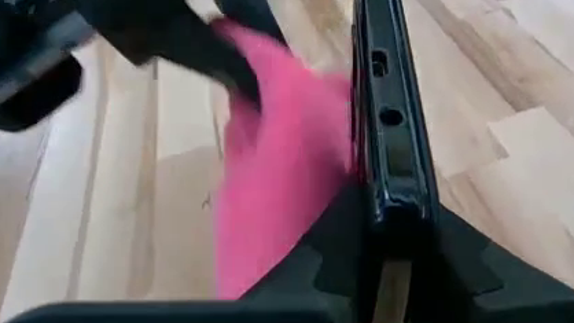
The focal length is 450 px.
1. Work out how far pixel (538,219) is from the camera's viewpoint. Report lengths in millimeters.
234 mm
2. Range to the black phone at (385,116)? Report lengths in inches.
3.4 in
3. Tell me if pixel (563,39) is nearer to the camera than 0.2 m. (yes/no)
no
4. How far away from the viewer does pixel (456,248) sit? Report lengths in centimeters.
7.0 cm
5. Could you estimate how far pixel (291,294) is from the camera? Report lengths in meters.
0.060 m
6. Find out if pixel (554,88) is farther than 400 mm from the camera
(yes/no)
no
